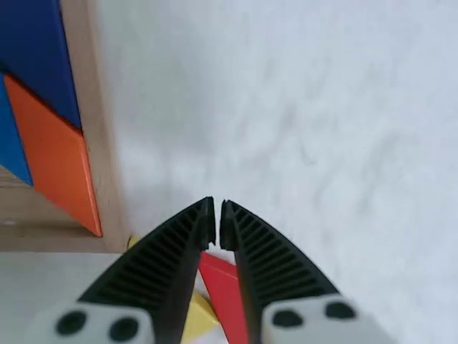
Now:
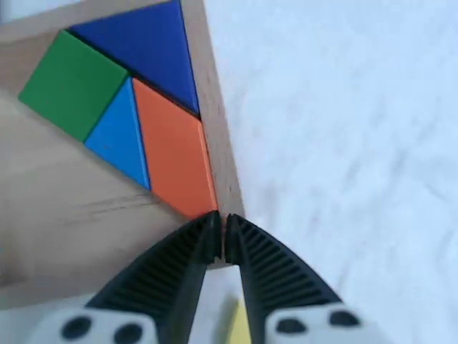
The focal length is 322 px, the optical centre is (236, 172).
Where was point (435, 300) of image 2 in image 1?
[313, 234]
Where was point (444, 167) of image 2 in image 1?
[327, 125]
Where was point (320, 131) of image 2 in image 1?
[208, 93]
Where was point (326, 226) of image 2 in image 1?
[220, 181]
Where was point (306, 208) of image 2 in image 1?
[201, 166]
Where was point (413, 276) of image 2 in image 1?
[295, 217]
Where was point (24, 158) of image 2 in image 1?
out of view
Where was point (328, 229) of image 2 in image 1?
[222, 183]
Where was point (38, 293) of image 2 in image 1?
out of view
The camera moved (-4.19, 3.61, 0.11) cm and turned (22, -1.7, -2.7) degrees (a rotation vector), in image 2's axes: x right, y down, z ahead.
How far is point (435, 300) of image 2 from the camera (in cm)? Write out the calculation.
In image 1: (313, 234)
Lens distortion: small
With the camera's turn undone = (313, 234) rotated by (-22, 1.7, 2.7) degrees = (331, 386)
Parallax in x = 331 - 435 = -104 px
Pixels from centre = 331 - 236 = 95 px
Depth = (focal length × move right - pixels from centre × move ahead) / parallax = (322 × (-4.19) - 95 × 0.11) / (-104) = (-1349.18 - 10.45) / (-104) = -1359.63 / (-104) = 13.1 cm
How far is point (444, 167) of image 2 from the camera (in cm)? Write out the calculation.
In image 1: (327, 125)
Lens distortion: small
With the camera's turn undone = (327, 125) rotated by (-22, 1.7, 2.7) degrees = (339, 255)
Parallax in x = 339 - 444 = -105 px
Pixels from centre = 339 - 236 = 103 px
Depth = (focal length × move right - pixels from centre × move ahead) / parallax = (322 × (-4.19) - 103 × 0.11) / (-105) = (-1349.18 - 11.33) / (-105) = -1360.51 / (-105) = 13.0 cm
